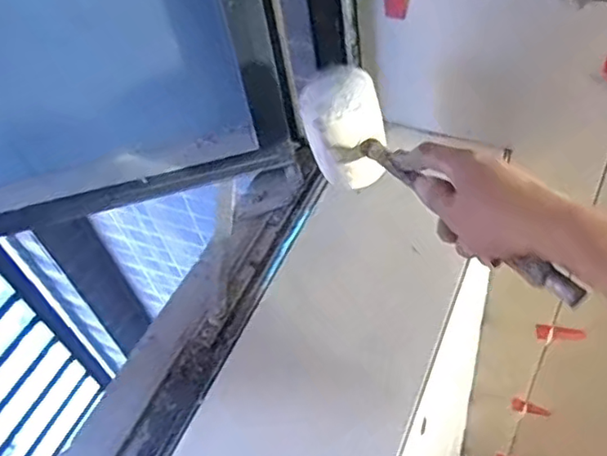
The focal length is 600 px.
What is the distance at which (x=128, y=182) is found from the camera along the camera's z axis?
658mm

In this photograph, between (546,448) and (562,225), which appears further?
(546,448)

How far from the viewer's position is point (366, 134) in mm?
520

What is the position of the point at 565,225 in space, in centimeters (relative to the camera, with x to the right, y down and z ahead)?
(16.7, -0.1, 36.1)

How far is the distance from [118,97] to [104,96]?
1.3 cm

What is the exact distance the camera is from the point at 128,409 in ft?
1.816

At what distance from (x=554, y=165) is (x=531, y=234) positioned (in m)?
0.295

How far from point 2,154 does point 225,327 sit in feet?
0.956

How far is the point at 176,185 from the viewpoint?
0.674 meters

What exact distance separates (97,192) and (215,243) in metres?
0.134

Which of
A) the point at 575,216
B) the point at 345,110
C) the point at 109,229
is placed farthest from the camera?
the point at 109,229

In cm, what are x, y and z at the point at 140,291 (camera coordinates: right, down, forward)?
(-36.4, 14.0, 144.3)

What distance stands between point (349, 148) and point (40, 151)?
0.329 meters

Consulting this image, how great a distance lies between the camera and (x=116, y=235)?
1289mm

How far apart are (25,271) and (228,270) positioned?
852mm

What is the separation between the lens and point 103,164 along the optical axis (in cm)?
65.7

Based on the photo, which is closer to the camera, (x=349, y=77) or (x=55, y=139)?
(x=349, y=77)

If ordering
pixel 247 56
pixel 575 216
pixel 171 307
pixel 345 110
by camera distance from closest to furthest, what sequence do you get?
pixel 575 216 → pixel 345 110 → pixel 247 56 → pixel 171 307

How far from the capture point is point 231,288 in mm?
597

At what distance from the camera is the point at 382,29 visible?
597mm

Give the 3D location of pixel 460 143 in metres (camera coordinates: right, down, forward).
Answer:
(0.180, -0.098, 0.661)

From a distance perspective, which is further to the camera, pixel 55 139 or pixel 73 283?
pixel 73 283

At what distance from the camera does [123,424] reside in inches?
21.66
